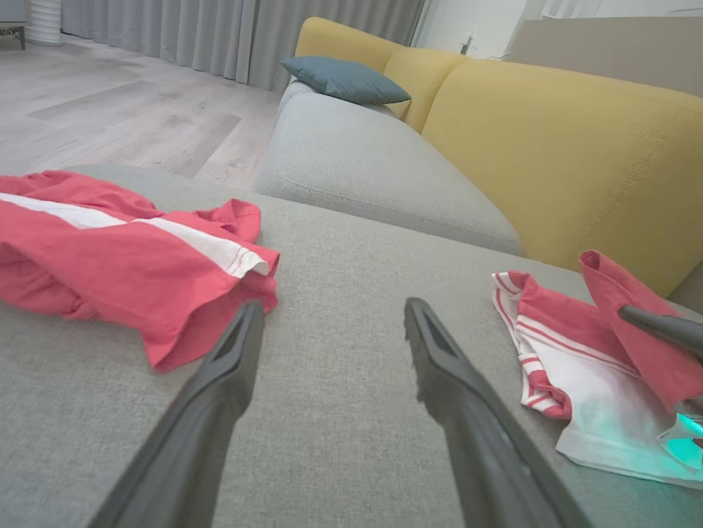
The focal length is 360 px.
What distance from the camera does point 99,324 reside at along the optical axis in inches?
8.24

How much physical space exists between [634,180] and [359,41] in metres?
2.492

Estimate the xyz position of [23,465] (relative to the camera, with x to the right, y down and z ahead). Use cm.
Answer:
(-14.7, 9.0, 14.2)

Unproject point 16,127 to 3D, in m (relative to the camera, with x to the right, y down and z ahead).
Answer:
(-1.237, -0.510, 1.226)

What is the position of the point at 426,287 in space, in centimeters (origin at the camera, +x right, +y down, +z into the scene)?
(7.3, 2.3, 35.4)

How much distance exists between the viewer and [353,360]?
24.7cm

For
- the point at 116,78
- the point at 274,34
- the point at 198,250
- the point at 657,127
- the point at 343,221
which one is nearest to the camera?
the point at 198,250

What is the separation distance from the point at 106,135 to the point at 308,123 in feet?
3.287

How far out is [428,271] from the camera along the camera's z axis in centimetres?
38.7

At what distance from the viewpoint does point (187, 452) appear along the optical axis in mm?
58

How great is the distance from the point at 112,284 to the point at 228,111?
245.0 cm

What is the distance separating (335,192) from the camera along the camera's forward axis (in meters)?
0.650

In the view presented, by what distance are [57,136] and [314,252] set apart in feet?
4.815

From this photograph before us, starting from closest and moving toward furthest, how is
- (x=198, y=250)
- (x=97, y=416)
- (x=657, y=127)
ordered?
(x=97, y=416) < (x=198, y=250) < (x=657, y=127)

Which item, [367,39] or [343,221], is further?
[367,39]

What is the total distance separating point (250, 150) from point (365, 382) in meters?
1.751

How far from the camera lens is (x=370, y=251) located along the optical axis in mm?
390

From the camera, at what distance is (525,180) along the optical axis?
87.5 centimetres

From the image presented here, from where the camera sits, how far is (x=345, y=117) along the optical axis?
3.755 feet

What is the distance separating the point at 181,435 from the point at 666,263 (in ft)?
3.077

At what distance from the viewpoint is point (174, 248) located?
212mm

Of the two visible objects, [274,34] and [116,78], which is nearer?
[116,78]

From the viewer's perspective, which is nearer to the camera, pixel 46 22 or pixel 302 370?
pixel 302 370
